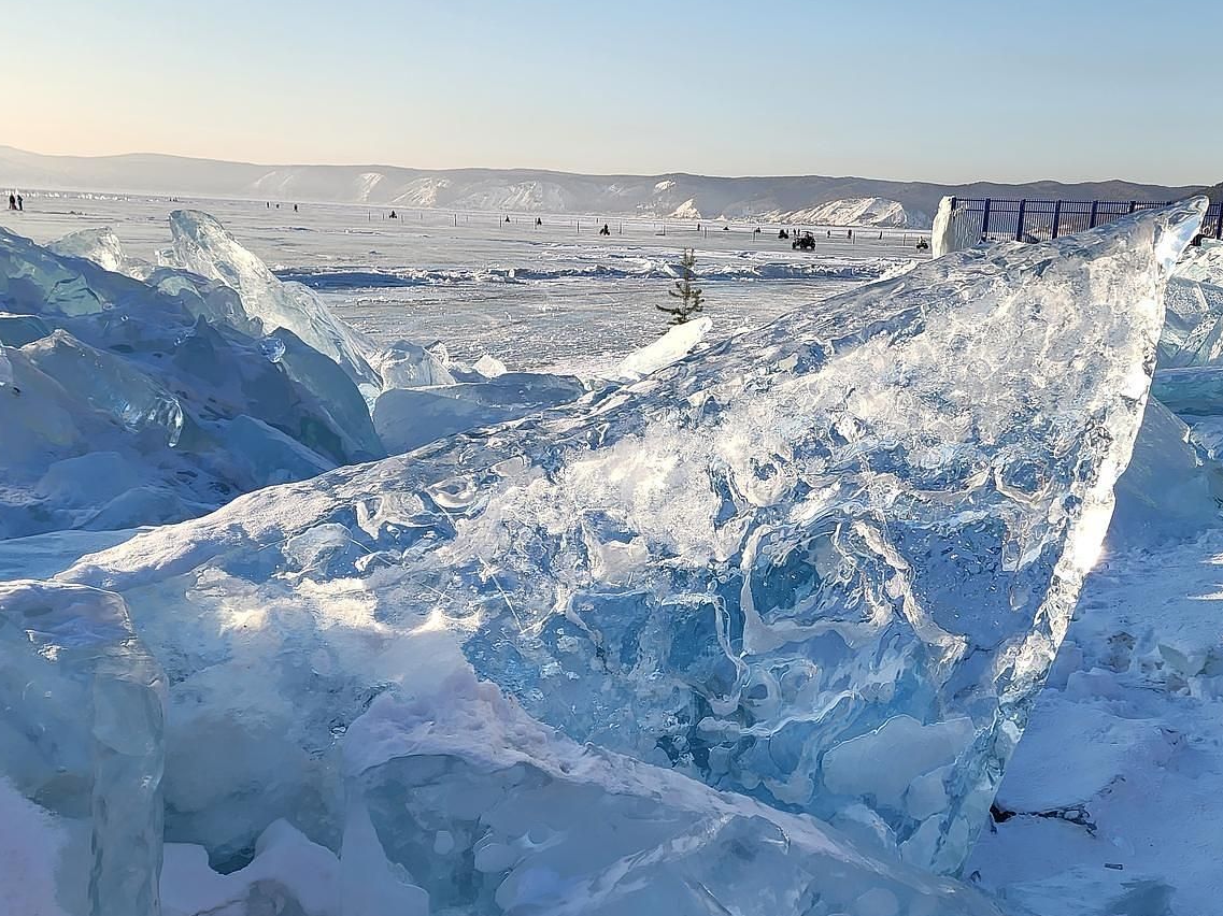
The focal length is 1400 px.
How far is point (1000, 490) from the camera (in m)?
2.907
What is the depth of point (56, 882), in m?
1.774
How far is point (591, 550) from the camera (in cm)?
289.6
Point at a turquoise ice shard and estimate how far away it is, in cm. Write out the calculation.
Position in the image: (780, 539)
Edge pixels: (143, 621), (1126, 457)
Apparent size = √((1126 - 143)² + (621 - 457)²) = 997 px
Physical size ≈ 208.3 cm
Depth = focal length × physical size / apparent size = 1400 × 208.3 / 997 = 292.5 cm
